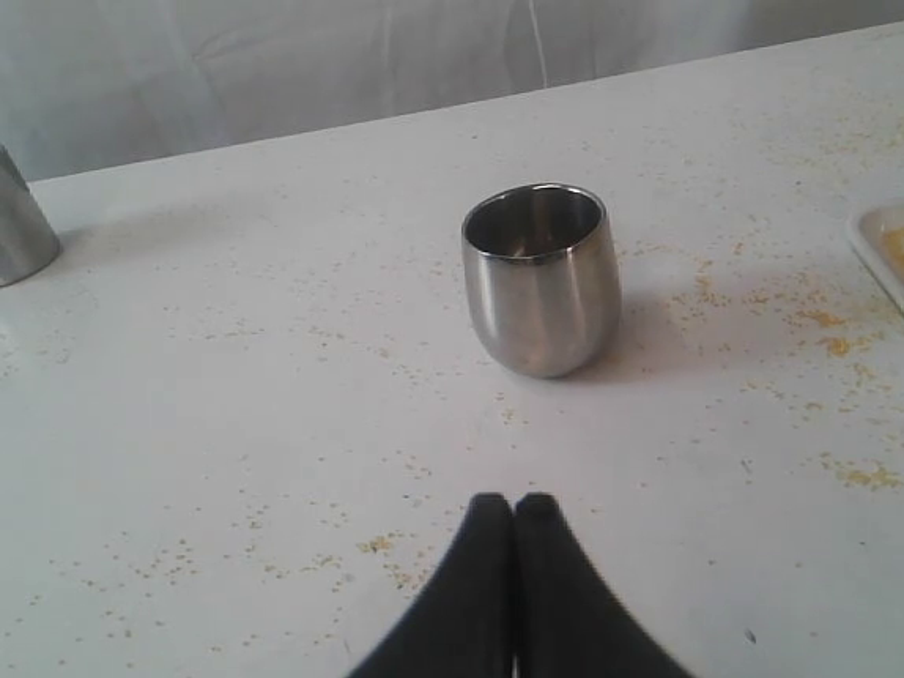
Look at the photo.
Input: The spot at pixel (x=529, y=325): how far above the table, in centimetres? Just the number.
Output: 4.0
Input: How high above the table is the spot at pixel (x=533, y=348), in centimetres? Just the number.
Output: 2.6
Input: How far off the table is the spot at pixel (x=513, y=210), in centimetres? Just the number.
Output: 6.3
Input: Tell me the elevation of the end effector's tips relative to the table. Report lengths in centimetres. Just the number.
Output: 14.4
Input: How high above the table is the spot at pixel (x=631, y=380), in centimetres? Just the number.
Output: 0.0
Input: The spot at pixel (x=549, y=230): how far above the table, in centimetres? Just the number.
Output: 5.0
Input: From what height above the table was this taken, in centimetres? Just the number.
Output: 24.2
